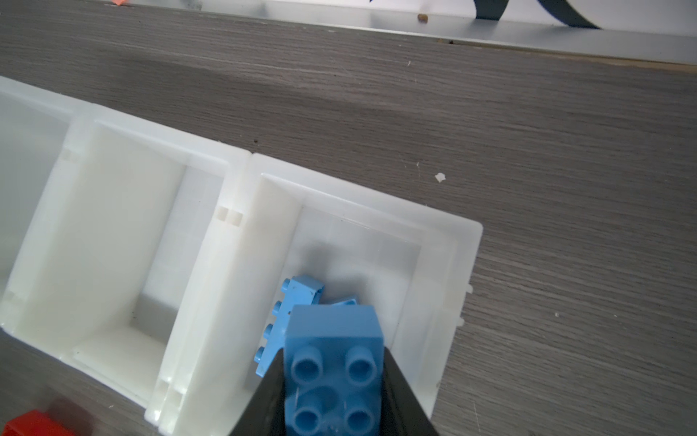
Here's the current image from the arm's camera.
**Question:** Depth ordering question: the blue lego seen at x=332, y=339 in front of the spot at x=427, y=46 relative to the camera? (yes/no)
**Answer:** Yes

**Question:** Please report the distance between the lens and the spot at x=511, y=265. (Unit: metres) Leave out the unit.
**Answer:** 0.178

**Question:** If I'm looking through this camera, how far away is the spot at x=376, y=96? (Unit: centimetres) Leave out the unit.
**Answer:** 21.3

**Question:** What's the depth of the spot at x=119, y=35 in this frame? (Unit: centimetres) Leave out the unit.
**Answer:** 27.4

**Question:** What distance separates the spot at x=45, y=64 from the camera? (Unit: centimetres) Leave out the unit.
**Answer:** 28.9

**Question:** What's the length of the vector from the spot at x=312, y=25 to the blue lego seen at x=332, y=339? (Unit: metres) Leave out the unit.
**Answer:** 0.275

